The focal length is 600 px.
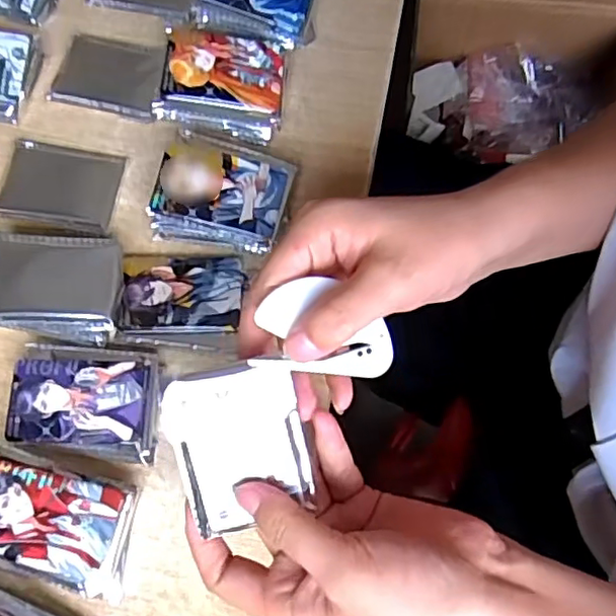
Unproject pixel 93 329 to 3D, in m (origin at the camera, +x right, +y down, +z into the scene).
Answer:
(-0.144, 0.015, 0.407)

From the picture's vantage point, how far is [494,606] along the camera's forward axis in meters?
0.280

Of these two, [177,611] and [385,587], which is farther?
[177,611]

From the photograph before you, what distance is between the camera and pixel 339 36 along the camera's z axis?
0.489 metres

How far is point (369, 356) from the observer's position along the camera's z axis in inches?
12.06

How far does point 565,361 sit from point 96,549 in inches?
14.07

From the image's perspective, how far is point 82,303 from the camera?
41.7 centimetres

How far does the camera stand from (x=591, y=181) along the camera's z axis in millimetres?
365

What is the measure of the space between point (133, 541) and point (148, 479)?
38 mm

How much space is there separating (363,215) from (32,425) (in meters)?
0.250

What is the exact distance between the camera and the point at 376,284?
0.282 meters

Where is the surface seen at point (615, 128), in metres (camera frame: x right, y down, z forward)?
(0.202, -0.118, 0.396)

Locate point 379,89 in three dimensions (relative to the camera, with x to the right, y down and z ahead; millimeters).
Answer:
(56, -170, 469)

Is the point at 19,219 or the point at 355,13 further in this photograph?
the point at 355,13

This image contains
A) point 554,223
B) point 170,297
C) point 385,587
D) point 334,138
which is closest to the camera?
point 385,587

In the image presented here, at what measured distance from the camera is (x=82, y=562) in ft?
1.172

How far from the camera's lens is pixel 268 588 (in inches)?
11.92

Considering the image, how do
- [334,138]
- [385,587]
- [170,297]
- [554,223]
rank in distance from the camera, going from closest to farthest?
[385,587], [554,223], [170,297], [334,138]

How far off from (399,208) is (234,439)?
5.60 inches

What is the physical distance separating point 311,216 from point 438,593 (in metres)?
0.186

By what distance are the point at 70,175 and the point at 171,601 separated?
0.304 meters

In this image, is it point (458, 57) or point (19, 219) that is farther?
point (458, 57)

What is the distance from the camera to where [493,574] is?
294 millimetres
